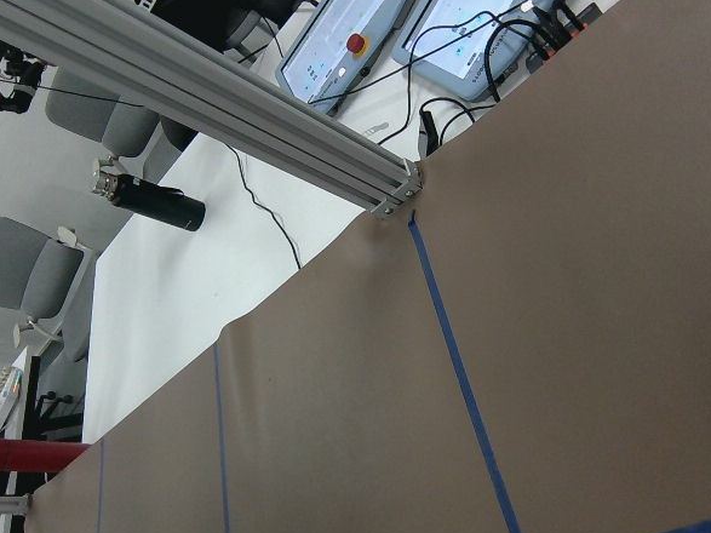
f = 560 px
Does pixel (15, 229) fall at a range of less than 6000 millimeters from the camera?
yes
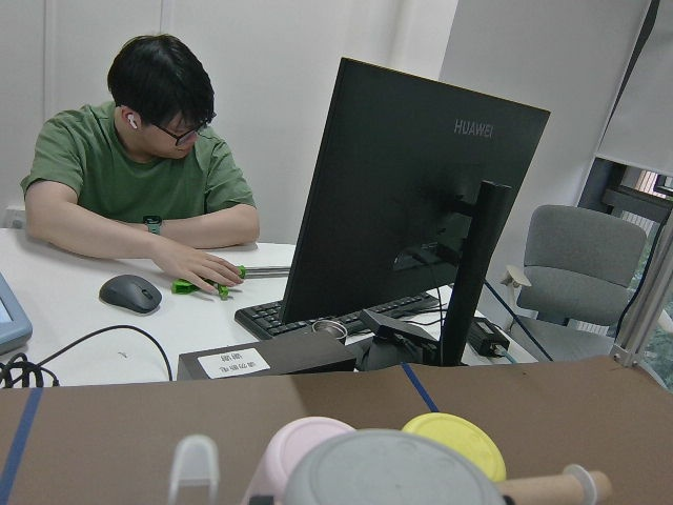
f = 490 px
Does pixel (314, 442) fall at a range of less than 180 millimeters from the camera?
no
